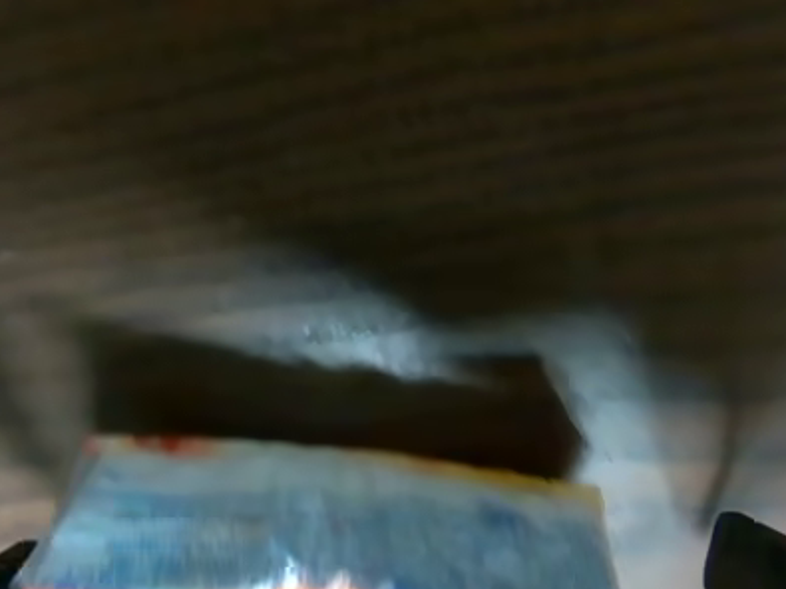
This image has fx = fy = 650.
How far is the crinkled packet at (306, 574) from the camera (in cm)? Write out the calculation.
Physical size ≈ 7.1 cm
Endpoints: (20, 574), (611, 574)
Apparent size = 611 - 20 = 591 px
Depth = focal length × physical size / apparent size = 650 × 7.1 / 591 = 7.8 cm
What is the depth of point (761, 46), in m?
0.066
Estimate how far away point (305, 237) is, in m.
0.080
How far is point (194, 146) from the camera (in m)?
0.075
